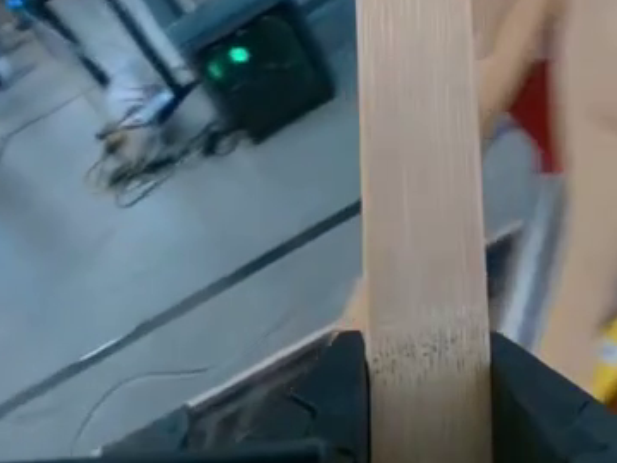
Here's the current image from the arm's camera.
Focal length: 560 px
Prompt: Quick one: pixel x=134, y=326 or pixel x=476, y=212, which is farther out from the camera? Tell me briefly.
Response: pixel x=134, y=326

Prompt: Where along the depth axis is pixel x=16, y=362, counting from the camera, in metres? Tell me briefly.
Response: Depth: 2.38 m.

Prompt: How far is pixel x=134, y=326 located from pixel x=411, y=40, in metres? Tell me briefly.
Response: About 2.17 m apart.

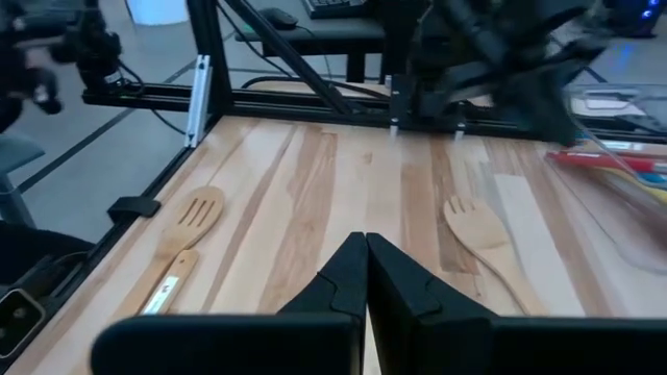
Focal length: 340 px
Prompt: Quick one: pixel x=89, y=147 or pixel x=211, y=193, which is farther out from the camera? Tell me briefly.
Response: pixel x=89, y=147

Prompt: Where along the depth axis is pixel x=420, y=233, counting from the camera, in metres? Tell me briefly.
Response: Depth: 0.40 m.

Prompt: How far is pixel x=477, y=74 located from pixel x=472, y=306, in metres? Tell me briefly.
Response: About 0.28 m apart.

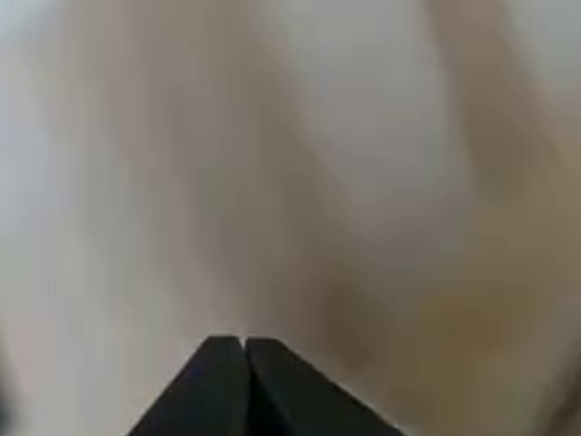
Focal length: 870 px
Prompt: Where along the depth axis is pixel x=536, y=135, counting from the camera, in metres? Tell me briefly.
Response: Depth: 0.10 m.

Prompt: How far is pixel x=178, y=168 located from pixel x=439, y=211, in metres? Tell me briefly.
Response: About 0.03 m apart.

